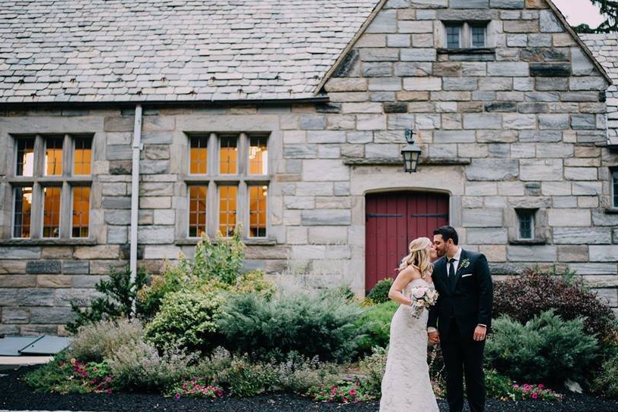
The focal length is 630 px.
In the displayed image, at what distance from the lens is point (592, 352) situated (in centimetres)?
823

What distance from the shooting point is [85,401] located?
747 cm

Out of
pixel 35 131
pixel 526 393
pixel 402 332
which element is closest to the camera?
pixel 402 332

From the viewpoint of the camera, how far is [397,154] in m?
11.6

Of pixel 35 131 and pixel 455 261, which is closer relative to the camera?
pixel 455 261

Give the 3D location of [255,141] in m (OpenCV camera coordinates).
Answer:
(-1.02, -1.24, 12.17)

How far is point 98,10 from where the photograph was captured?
14312 millimetres

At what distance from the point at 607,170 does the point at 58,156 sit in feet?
34.2

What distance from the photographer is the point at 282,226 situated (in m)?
11.6

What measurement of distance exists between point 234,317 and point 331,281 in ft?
9.25

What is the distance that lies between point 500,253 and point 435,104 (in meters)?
2.98

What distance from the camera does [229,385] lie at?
7.95m

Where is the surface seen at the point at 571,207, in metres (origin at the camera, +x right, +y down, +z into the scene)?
(4.76, 0.03, 11.30)

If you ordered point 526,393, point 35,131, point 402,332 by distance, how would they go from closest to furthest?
1. point 402,332
2. point 526,393
3. point 35,131

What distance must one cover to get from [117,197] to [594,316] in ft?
27.8

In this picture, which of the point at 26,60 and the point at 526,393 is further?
the point at 26,60

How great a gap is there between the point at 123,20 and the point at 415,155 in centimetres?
728

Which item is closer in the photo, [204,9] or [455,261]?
[455,261]

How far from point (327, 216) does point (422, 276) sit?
5.12m

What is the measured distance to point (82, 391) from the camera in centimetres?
792

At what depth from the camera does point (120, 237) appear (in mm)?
11840

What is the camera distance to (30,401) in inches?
293

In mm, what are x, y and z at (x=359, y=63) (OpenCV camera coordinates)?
(942, -2662, 11806)
